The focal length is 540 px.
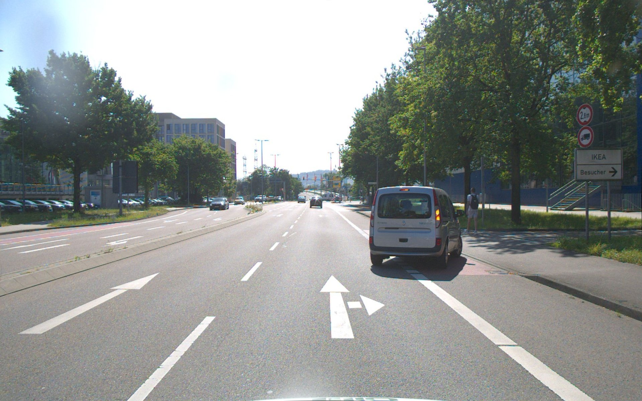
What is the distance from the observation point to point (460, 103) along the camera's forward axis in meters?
32.2

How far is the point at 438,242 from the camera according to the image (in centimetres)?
1142

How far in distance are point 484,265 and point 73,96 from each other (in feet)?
145

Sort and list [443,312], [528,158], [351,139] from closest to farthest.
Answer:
[443,312]
[528,158]
[351,139]

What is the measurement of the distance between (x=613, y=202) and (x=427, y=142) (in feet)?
76.8

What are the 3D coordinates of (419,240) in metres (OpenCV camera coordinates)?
(2.03, 0.89, 11.73)

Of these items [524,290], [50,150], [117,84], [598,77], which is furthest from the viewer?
[117,84]

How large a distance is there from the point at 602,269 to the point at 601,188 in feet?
122

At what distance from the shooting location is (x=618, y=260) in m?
12.0

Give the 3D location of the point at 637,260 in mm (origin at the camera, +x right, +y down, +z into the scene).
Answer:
(6751, 1314, 11702)

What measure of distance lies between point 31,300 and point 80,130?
130 ft

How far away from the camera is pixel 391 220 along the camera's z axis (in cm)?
1196

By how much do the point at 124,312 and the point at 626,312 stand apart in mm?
6788

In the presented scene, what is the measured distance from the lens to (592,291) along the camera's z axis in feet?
28.0

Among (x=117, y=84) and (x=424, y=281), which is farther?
(x=117, y=84)

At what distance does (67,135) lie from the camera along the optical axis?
4422 centimetres

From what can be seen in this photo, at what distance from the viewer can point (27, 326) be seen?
622 cm

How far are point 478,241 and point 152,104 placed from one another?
40151 mm

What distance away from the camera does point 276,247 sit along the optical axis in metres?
16.9

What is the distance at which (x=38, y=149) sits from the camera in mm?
46886

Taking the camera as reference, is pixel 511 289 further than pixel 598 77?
No

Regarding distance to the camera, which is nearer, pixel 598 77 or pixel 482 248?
pixel 598 77

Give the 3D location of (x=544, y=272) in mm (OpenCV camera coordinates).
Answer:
(4305, 1423, 10660)
